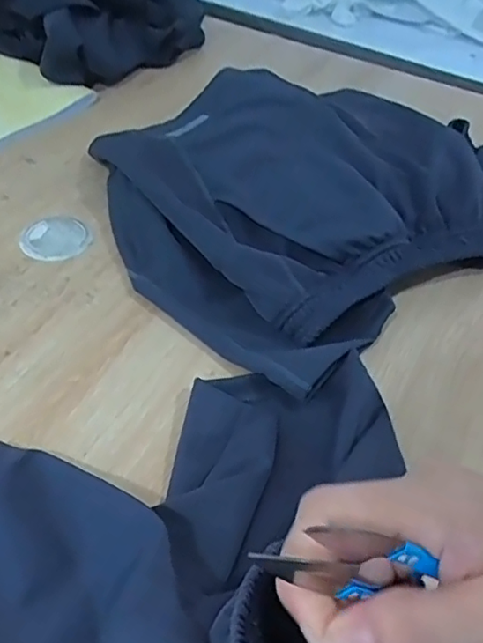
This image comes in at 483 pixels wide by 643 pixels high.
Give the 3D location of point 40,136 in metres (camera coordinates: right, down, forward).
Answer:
(-0.237, -0.219, 0.699)

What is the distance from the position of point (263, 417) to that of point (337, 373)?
7.3cm

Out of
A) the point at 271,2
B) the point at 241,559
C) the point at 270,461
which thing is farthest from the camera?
the point at 271,2

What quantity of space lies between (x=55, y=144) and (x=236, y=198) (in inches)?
10.75

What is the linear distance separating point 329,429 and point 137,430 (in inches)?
5.58

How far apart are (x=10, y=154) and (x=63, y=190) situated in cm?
9.1

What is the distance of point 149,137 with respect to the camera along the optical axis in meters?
0.617

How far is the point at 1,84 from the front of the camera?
0.771 metres

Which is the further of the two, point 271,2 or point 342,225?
point 271,2

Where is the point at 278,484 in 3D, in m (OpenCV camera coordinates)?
(0.026, 0.110, 0.388)

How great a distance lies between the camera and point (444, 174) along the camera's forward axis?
57.4cm

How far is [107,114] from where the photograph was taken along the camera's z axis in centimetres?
74.9

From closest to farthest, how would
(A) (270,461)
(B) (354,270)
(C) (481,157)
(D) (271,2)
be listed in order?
(A) (270,461), (B) (354,270), (C) (481,157), (D) (271,2)

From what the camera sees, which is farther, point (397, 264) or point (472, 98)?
point (472, 98)

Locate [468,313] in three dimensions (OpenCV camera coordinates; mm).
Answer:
(212, -8, 529)

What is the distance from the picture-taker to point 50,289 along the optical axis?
53.0cm

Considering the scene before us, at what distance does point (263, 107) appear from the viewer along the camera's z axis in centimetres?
63.0

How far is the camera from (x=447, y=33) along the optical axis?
0.997 meters

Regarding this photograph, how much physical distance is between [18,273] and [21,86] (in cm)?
35.6

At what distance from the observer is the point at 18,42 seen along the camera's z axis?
81.9 cm

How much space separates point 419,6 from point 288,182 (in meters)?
0.693

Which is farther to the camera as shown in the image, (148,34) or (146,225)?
(148,34)

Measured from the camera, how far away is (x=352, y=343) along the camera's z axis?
47.2 centimetres
